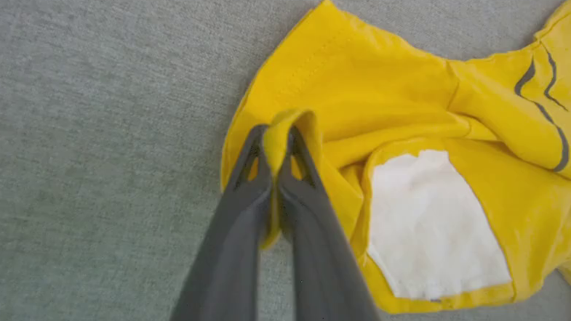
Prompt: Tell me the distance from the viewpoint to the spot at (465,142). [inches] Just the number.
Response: 6.9

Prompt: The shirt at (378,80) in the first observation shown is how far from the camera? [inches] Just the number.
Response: 6.0

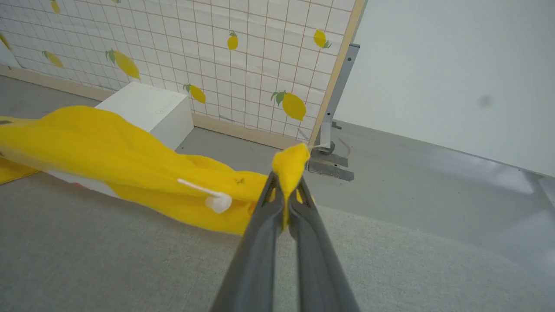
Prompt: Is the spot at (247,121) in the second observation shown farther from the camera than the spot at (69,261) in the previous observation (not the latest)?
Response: Yes.

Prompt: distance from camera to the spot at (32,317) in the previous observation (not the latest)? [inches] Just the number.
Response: 4.2

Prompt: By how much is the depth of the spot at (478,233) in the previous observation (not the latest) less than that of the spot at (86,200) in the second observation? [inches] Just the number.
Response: 2.7

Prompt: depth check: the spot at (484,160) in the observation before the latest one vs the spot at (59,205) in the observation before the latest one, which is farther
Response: spot at (484,160) in the observation before the latest one

